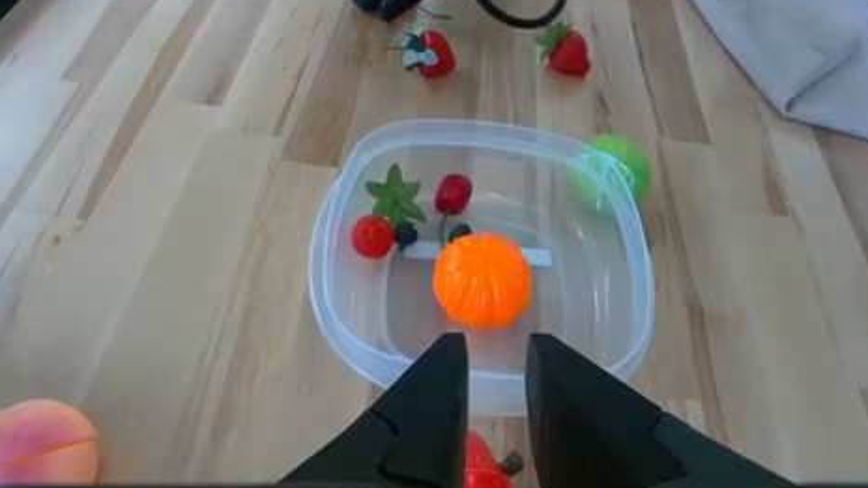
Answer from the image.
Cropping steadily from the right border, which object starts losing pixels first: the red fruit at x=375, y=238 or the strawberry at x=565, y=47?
the strawberry
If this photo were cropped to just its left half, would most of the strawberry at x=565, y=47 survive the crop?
no
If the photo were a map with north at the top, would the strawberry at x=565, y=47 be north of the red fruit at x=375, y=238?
yes
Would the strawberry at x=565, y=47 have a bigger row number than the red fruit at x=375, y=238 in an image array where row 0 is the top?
no
